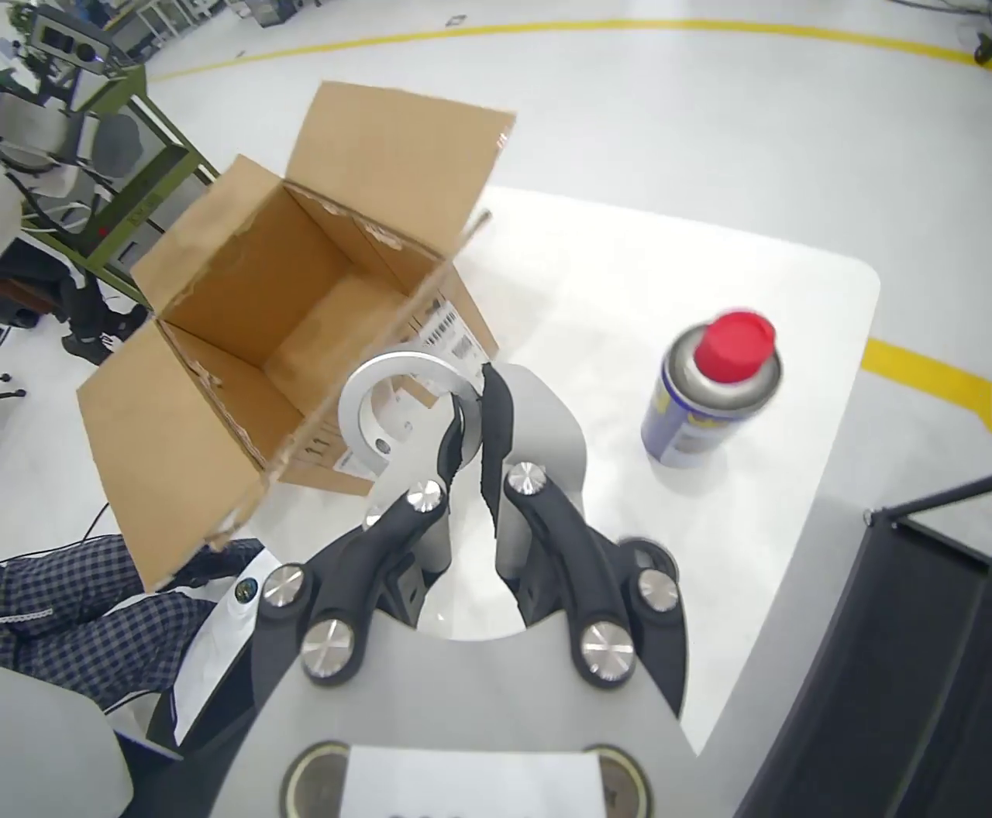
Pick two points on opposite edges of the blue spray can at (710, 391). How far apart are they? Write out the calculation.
Actual size ≈ 6.3 cm
Opposite edges: (673, 342), (738, 426)
Apparent size = √((738 − 673)² + (426 − 342)²) = 106 px
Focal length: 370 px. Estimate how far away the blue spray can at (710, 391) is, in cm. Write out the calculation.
Depth = focal length × actual size ÷ apparent size = 370 × 6.3 ÷ 106 = 22.0 cm
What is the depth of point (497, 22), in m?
2.168
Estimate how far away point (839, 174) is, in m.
1.117
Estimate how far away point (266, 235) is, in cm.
45.4
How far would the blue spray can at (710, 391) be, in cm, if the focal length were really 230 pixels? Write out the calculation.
Depth = focal length × actual size ÷ apparent size = 230 × 6.3 ÷ 106 = 13.7 cm
